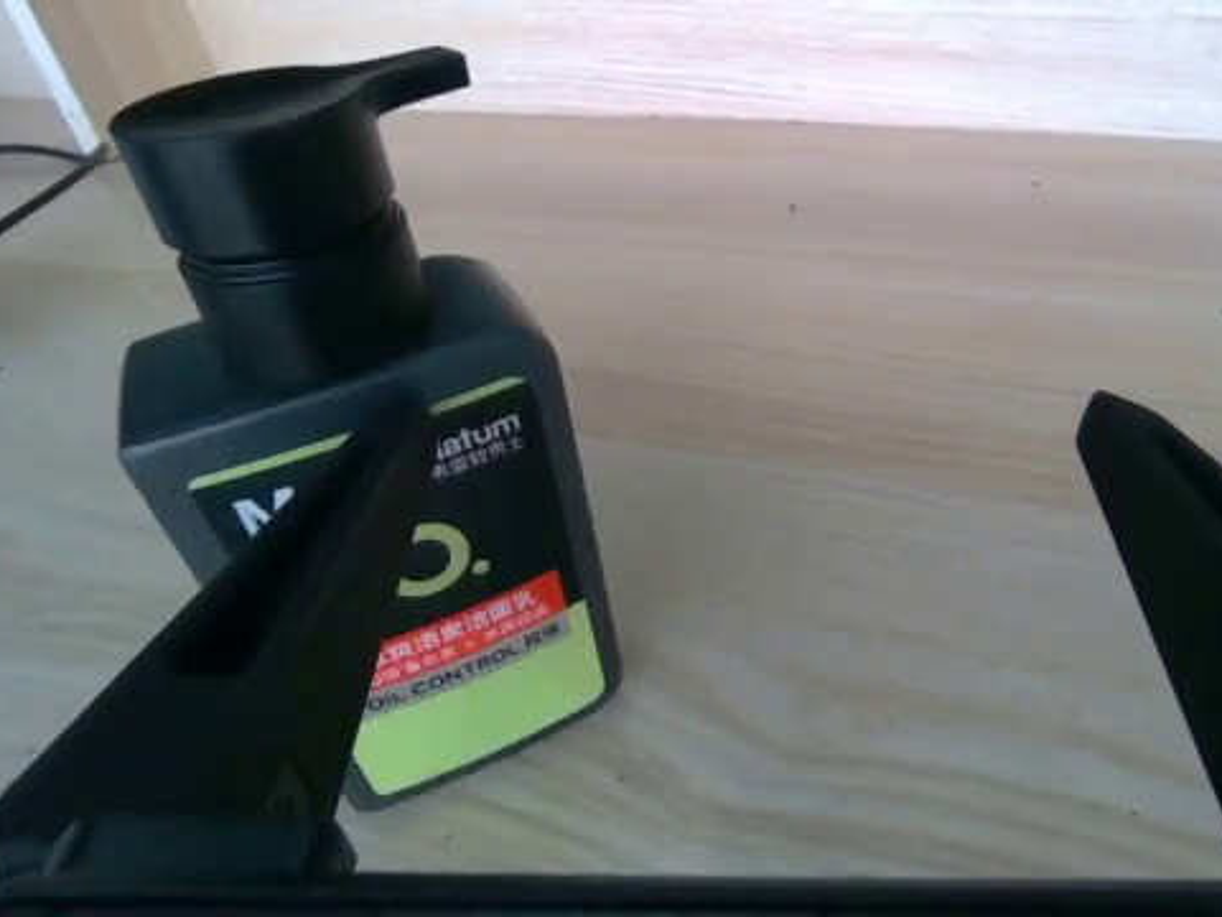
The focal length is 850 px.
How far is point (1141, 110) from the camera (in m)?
0.410
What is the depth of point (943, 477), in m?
0.248
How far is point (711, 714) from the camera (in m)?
0.194
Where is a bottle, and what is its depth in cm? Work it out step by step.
Location: (339, 327)
Opposite edges: (140, 489), (556, 361)
Span in pixels = √((556 − 140)² + (489 − 361)²) = 435 px
Physical span ≈ 6.5 cm
Distance = focal length × physical span / span in pixels = 850 × 6.5 / 435 = 12.7 cm
